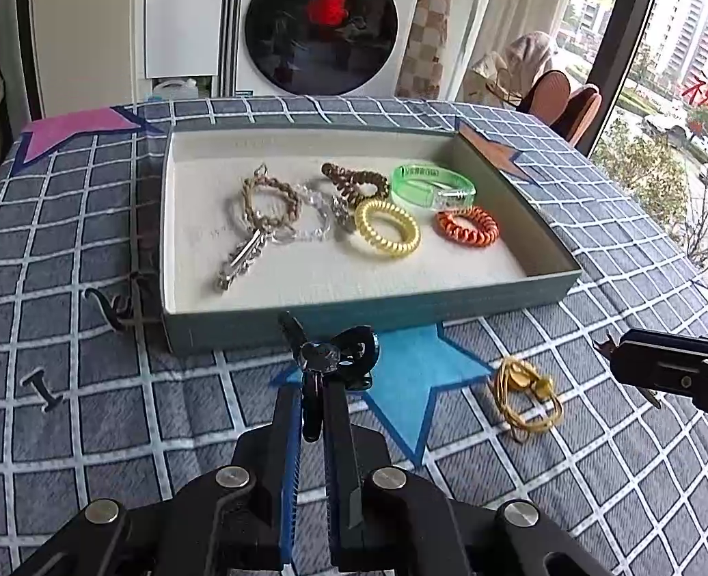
Guess how far the tray located at (x=376, y=312) is from the lens. Report lengths in centimetres. Answer in a sentence. -> It's roughly 23.6 cm from the lens.
depth check: the small black clip located at (x=334, y=354) vs the point at (x=268, y=417), which is farther
Tell me briefly. -> The point at (x=268, y=417), by depth.
Given the point at (x=23, y=366) and the point at (x=76, y=239), return the one closer to the camera. Answer in a sentence. -> The point at (x=23, y=366) is closer.
